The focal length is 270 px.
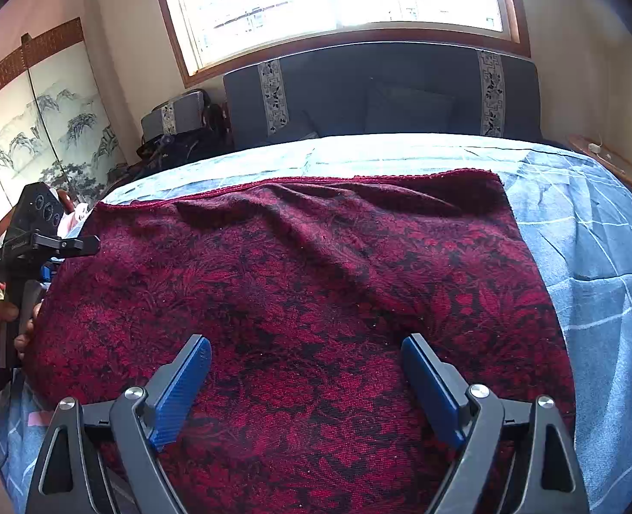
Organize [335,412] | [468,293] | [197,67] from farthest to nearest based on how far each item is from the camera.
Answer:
[197,67]
[468,293]
[335,412]

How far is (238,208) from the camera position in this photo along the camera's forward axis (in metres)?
0.193

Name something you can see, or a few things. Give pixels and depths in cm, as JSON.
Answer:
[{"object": "red cloth", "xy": [307, 273], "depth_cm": 14.6}]

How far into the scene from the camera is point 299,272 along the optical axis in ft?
0.484

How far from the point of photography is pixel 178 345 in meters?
0.127

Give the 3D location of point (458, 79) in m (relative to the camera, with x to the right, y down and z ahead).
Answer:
(0.626, -0.773, 0.839)

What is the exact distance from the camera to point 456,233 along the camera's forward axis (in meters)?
0.150

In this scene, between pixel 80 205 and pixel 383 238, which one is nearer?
pixel 383 238

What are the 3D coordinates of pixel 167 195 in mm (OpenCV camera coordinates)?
(-276, -117, 431)

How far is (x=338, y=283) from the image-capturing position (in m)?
0.137

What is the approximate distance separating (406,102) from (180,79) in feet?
4.618

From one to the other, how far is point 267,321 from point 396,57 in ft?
4.037

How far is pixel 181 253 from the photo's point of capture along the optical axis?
17.8 cm

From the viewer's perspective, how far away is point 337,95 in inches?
41.29

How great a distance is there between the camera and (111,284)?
0.548ft

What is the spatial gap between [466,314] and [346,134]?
1191mm

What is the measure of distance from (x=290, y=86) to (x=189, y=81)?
78.4cm

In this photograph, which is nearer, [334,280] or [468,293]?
[468,293]
